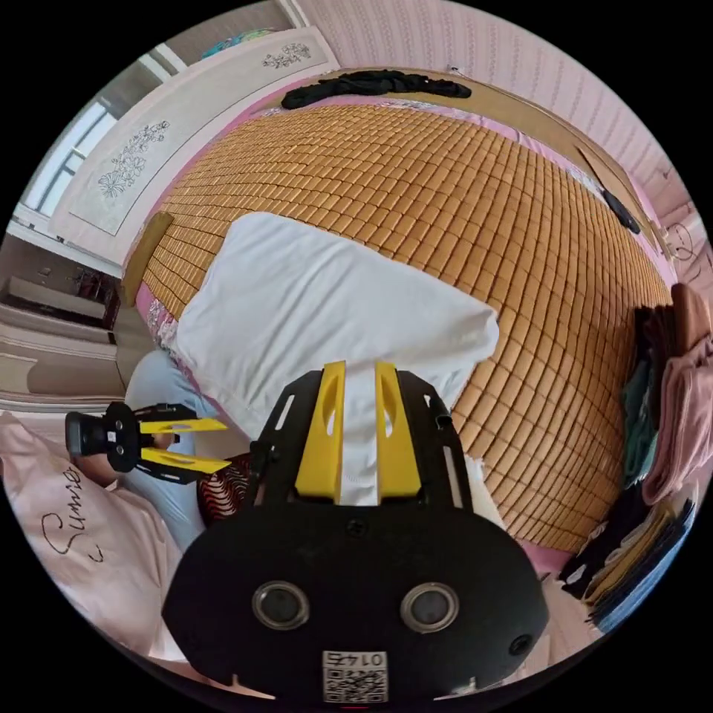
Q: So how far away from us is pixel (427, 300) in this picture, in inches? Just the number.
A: 9.0
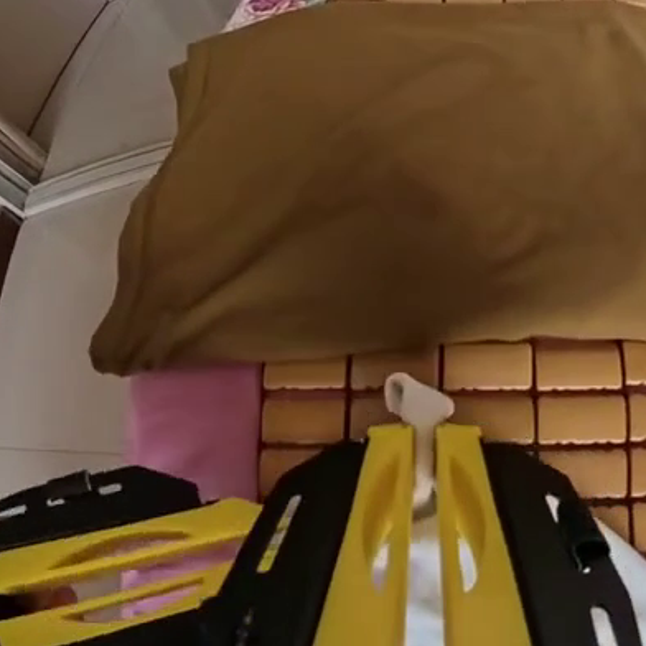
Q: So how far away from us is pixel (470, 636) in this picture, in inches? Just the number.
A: 2.2
